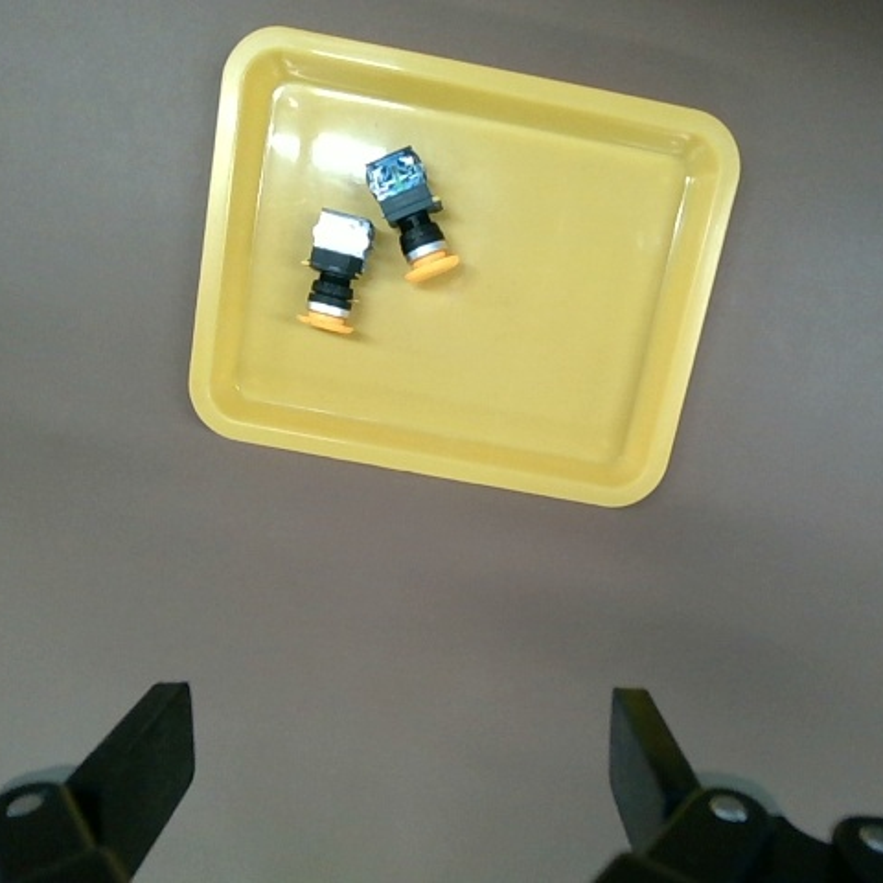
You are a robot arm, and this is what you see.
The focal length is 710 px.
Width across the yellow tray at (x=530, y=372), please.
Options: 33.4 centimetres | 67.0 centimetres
33.4 centimetres
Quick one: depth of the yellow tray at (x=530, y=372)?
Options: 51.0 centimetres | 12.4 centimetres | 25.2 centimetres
51.0 centimetres
